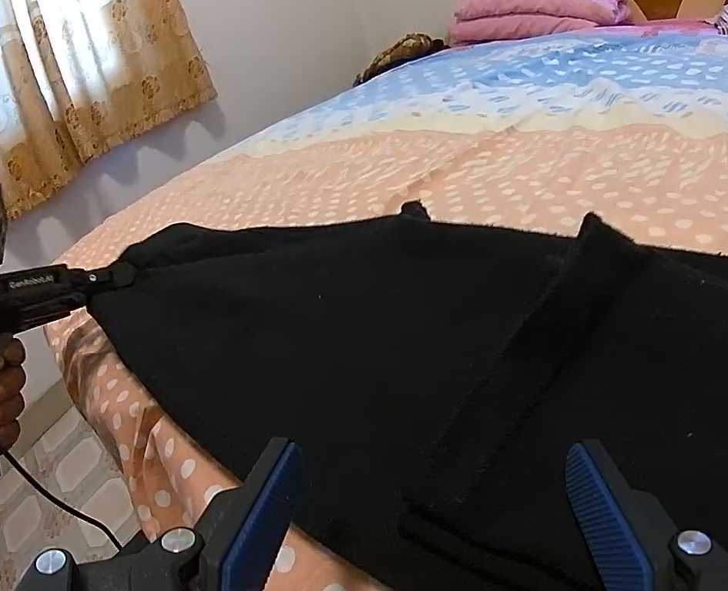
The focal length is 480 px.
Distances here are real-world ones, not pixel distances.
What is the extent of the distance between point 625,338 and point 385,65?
1904 mm

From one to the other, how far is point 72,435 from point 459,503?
5.304 feet

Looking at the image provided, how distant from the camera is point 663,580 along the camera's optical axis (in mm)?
54

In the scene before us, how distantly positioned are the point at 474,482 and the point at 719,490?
0.230 ft

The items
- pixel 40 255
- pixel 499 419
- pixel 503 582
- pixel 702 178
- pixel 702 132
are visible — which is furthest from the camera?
pixel 40 255

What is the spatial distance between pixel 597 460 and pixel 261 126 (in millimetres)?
2008

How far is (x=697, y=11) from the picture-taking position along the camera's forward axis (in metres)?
1.133

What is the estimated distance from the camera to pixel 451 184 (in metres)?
0.349

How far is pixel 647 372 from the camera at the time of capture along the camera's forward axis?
0.123m

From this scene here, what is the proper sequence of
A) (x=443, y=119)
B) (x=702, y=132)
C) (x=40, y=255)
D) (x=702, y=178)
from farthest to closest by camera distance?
(x=40, y=255) → (x=443, y=119) → (x=702, y=132) → (x=702, y=178)

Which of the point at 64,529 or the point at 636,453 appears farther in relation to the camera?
the point at 64,529

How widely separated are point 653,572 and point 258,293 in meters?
0.231

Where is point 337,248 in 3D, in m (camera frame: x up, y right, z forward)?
(0.025, -0.015, 0.259)

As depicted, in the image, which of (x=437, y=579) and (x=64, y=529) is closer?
(x=437, y=579)

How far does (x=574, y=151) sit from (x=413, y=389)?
27.2 centimetres

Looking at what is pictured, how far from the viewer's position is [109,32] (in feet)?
4.233

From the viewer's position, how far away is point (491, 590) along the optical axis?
103 mm

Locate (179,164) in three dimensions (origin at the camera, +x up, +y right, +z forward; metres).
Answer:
(0.495, -0.708, 1.654)

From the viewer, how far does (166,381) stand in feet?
0.765

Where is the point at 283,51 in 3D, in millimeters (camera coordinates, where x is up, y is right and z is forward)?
(1069, -381, 1877)

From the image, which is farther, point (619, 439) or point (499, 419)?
point (499, 419)

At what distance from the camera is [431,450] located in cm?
14.3

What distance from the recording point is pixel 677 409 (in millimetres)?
111
